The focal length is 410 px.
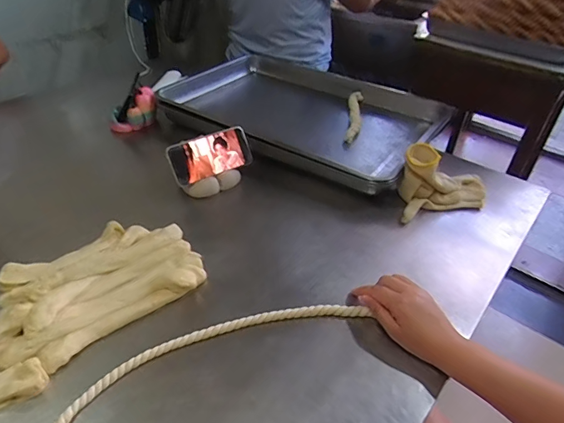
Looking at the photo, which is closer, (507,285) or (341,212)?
(341,212)

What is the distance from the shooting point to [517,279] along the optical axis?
5.216 feet

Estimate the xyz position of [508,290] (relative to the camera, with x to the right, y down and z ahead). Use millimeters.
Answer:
(836, 293, 1511)

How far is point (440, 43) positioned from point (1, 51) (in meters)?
1.30

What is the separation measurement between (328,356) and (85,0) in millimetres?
1786

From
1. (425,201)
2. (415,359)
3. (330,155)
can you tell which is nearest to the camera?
(415,359)

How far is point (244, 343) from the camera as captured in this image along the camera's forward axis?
495 millimetres

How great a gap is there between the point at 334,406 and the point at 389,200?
41.3 centimetres

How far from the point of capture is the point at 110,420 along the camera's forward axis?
0.42 metres

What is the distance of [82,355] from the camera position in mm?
479

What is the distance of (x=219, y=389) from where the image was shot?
454 mm

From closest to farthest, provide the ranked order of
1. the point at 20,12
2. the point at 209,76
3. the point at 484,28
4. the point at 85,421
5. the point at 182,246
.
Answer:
the point at 85,421 → the point at 182,246 → the point at 209,76 → the point at 484,28 → the point at 20,12

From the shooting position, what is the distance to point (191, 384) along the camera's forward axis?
0.46 meters

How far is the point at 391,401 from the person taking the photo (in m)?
0.46

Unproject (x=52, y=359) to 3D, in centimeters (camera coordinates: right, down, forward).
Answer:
(-26.0, 16.7, 46.3)

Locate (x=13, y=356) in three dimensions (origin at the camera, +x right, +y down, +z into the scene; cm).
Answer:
(-30.6, 16.5, 46.7)

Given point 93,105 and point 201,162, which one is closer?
point 201,162

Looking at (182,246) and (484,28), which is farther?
(484,28)

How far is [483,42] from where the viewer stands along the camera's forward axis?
48.11 inches

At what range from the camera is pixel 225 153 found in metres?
0.78

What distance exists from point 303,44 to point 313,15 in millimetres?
147

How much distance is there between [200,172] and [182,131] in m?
0.28

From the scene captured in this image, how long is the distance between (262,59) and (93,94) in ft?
3.27
